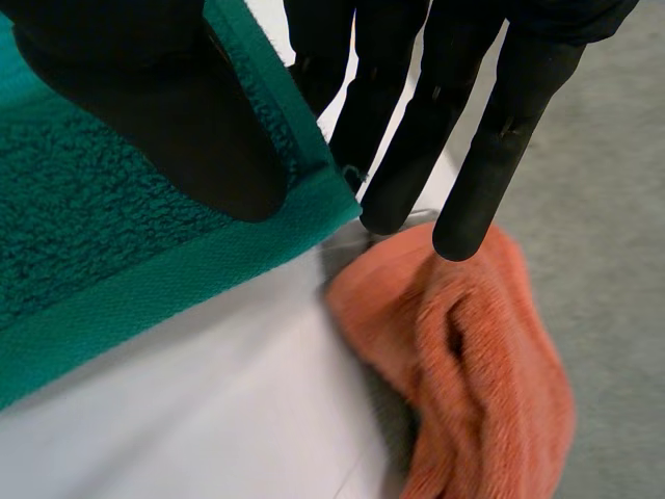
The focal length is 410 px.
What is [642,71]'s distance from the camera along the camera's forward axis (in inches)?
18.54

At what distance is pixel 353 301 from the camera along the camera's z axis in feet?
0.843

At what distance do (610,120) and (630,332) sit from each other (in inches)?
11.39

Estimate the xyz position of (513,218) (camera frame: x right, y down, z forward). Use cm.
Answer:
(26.9, -4.0, 59.4)

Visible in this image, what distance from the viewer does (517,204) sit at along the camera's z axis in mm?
586

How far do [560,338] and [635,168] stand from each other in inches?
10.31

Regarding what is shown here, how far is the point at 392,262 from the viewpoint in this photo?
0.840 ft

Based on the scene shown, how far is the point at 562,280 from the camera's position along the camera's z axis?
586 millimetres

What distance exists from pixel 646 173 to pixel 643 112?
7.2 centimetres

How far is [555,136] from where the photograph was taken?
53.6 cm

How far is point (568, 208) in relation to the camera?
554 millimetres

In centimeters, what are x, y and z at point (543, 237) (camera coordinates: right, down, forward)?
(30.7, -1.2, 58.1)

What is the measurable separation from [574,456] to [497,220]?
16.38 inches

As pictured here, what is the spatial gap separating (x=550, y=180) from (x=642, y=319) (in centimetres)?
22.5

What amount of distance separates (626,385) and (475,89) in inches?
18.73

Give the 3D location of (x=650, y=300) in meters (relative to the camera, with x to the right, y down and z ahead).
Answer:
(0.426, 0.073, 0.536)

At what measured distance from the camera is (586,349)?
599 mm

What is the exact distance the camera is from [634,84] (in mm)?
478
